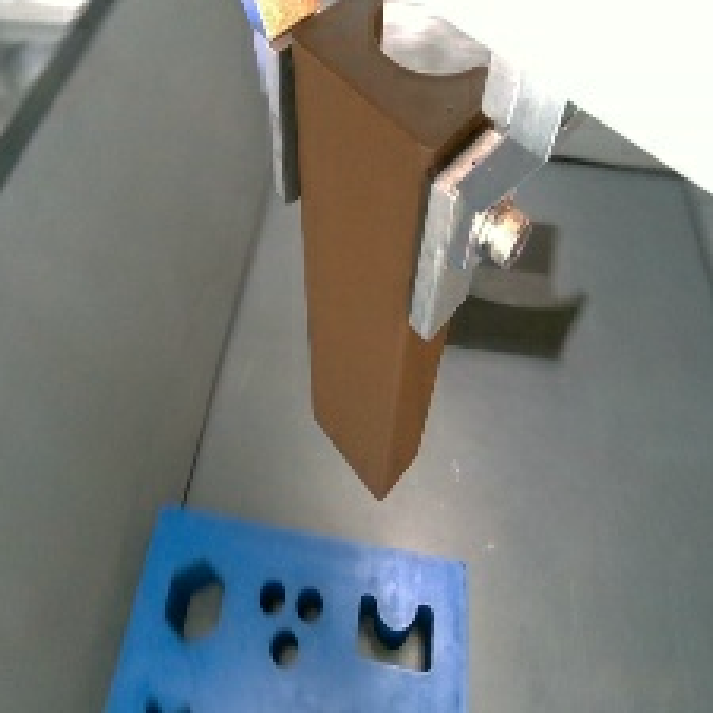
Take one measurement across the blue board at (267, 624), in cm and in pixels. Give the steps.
Real size ~ 22.8 cm
Endpoints: (131, 624), (464, 624)
Apparent size = 464 - 131 = 333 px
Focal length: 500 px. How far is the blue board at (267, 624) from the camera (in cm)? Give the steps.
Depth = focal length * real size / apparent size = 500 * 22.8 / 333 = 34.2 cm
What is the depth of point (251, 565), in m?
0.356
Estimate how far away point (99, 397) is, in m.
0.389
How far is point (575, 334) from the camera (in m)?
0.497
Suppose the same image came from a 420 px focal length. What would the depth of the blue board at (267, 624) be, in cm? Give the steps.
Depth = focal length * real size / apparent size = 420 * 22.8 / 333 = 28.8 cm
